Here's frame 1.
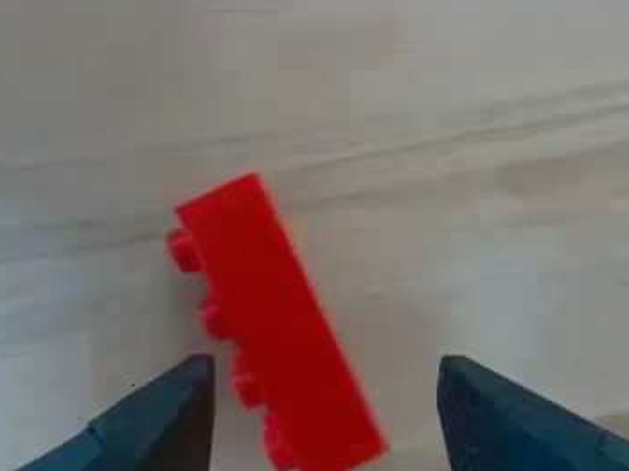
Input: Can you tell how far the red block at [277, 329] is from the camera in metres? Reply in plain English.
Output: About 0.13 m from the camera.
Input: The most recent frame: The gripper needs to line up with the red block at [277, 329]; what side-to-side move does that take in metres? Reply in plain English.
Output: It comes to 0.01 m to the left.
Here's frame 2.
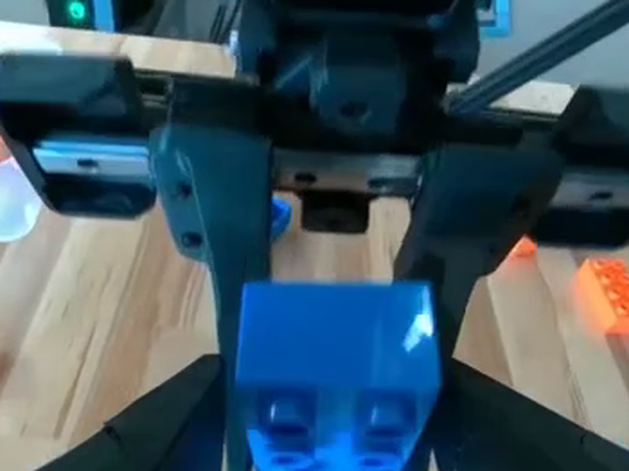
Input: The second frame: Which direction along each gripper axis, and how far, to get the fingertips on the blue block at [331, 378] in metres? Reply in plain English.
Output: The move is 0.00 m to the left, 0.01 m up and 0.02 m back.
